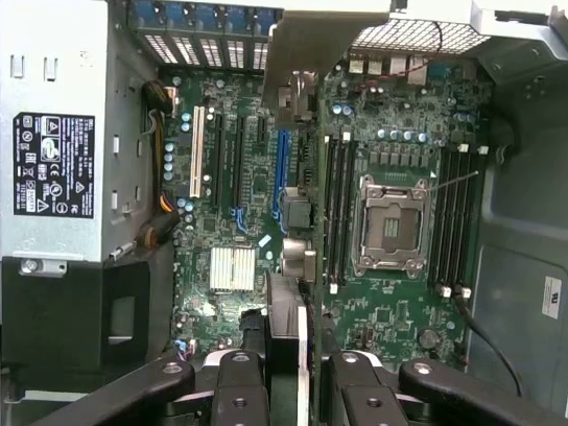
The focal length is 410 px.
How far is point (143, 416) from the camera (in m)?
0.091
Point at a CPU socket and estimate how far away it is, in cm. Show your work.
Pixel: (391, 228)
Opposite edges: (388, 268), (393, 187)
Span in the image = sqrt((393 - 388)**2 + (268 - 187)**2) = 81 px
Physical span ~ 8.2 cm
Distance = focal length * physical span / span in the image = 410 * 8.2 / 81 = 41.5 cm
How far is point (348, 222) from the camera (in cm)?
41.1
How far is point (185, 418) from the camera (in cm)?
9.6
